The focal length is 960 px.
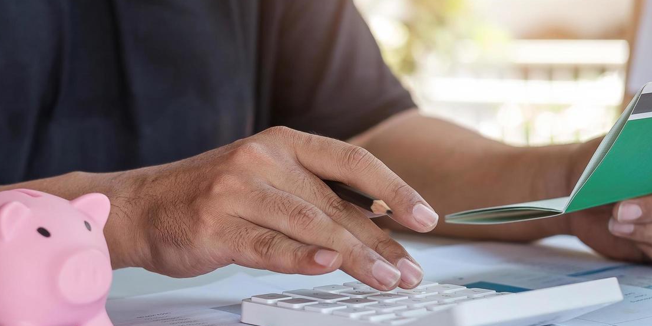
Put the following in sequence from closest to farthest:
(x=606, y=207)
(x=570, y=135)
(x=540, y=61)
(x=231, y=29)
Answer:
(x=606, y=207)
(x=231, y=29)
(x=570, y=135)
(x=540, y=61)

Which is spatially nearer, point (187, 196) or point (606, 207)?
point (187, 196)

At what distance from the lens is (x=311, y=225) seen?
2.11 feet

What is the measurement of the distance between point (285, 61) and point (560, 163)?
539 mm

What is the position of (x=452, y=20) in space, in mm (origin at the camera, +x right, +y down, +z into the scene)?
(634, -714, 4830)

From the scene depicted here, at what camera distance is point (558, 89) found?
4.96 metres

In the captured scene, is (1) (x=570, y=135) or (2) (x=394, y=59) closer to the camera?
(1) (x=570, y=135)

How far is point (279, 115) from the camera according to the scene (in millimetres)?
1459

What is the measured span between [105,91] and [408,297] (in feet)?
2.24

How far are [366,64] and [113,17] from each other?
37cm

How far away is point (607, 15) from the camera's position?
593 cm

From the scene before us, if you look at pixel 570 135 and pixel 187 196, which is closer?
pixel 187 196

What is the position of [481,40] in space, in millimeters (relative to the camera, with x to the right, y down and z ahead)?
(788, -618, 4891)

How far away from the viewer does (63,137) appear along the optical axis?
45.5 inches

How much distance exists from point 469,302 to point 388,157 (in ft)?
2.37

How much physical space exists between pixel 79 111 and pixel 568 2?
5.30 meters

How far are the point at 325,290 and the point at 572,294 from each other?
18 centimetres

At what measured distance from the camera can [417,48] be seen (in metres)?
4.79

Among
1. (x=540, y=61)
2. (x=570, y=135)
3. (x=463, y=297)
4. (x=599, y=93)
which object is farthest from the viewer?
(x=540, y=61)

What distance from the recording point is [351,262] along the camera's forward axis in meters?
0.64

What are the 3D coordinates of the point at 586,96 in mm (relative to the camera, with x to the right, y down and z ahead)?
(1257, -321, 4658)

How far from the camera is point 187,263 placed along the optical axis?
0.69m

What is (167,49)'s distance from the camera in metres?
1.23
